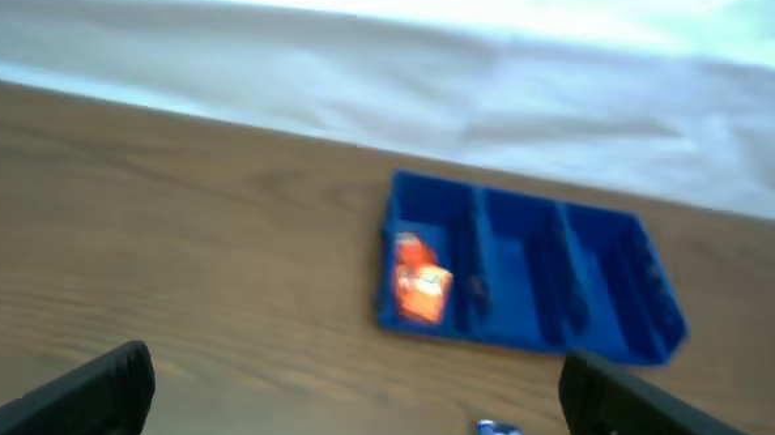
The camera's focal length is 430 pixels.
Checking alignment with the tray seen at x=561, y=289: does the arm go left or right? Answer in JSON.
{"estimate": "right"}

